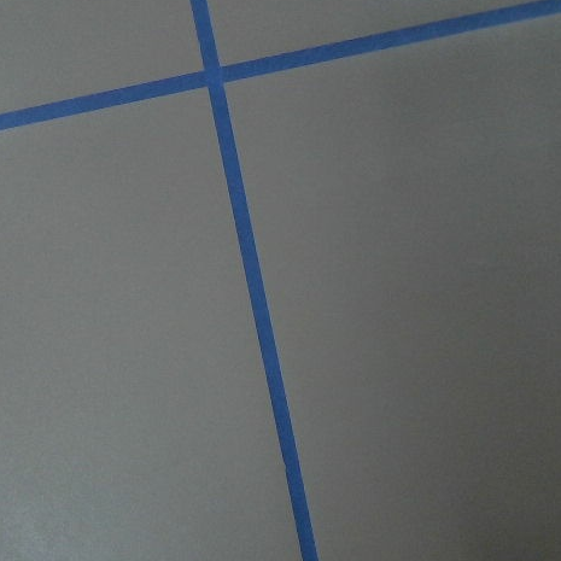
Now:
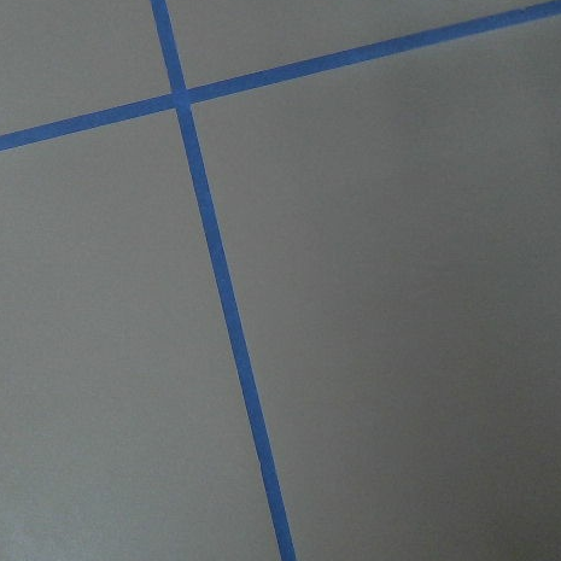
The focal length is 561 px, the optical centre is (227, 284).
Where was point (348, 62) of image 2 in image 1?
[394, 42]
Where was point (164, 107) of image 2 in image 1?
[196, 86]
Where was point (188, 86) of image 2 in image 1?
[222, 63]
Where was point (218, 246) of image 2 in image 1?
[249, 237]
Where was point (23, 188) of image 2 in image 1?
[41, 168]
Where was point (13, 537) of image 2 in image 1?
[24, 533]
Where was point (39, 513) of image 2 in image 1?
[51, 509]
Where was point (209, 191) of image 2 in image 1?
[240, 177]
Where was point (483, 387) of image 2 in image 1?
[520, 393]
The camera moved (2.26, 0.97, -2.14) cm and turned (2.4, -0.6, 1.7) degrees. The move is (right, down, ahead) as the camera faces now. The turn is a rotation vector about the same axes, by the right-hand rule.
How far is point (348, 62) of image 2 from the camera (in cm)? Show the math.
Same point in image 1: (394, 42)
Lens distortion: small
Corrected for the turn = (394, 42) rotated by (-2.4, 0.6, -1.7) degrees = (391, 64)
Parallax in x = 391 - 348 = 43 px
Pixels from centre = 391 - 227 = 164 px
Depth = (focal length · move right - pixels from centre · move ahead) / parallax = (561 · 2.26 - 164 · (-2.14)) / 43 = (1267.86 - (-350.96)) / 43 = 1618.82 / 43 = 37.6 cm
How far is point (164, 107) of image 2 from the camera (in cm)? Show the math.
Same point in image 1: (196, 86)
Lens distortion: small
Corrected for the turn = (196, 86) rotated by (-2.4, 0.6, -1.7) degrees = (197, 113)
Parallax in x = 197 - 164 = 33 px
Pixels from centre = 197 - 227 = -30 px
Depth = (focal length · move right - pixels from centre · move ahead) / parallax = (561 · 2.26 - (-30) · (-2.14)) / 33 = (1267.86 - 64.2) / 33 = 1203.66 / 33 = 36.5 cm
